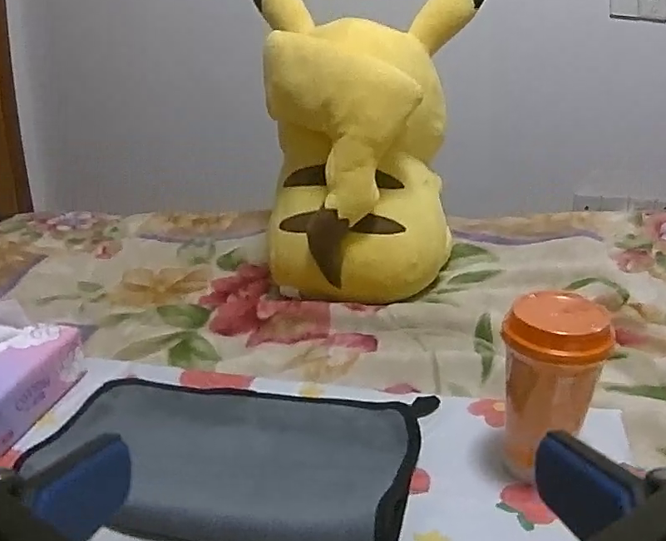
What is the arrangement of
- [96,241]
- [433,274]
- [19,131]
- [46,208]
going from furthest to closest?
1. [46,208]
2. [19,131]
3. [96,241]
4. [433,274]

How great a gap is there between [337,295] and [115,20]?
1471 mm

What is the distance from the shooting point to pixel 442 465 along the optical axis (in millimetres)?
469

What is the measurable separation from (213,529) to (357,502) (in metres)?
0.101

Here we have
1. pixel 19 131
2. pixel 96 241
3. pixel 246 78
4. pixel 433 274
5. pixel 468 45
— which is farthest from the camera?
pixel 19 131

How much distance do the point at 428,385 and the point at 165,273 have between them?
1.592 feet

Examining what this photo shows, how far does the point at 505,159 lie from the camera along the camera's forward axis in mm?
1705

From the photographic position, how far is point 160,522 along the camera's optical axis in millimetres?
395

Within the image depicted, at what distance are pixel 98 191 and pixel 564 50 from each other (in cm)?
155.9

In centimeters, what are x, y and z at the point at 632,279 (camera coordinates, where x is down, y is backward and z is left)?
(1.0, -81.0, -42.9)

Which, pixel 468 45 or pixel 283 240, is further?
pixel 468 45

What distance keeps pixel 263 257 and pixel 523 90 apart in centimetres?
105.3

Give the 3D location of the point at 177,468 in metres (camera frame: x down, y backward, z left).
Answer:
(0.152, -0.447, 0.120)

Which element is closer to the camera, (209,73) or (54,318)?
(54,318)

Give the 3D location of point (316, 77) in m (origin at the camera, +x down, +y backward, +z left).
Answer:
(-0.225, -0.694, 0.020)

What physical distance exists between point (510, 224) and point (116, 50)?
1.425 m

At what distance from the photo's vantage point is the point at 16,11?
5.929 feet

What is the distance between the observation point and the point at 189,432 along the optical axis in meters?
0.501

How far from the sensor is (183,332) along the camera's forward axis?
2.419ft

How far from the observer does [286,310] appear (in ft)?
2.495

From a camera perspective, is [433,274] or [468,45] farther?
[468,45]

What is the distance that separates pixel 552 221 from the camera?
0.990 m

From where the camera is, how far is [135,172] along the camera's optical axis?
1958mm
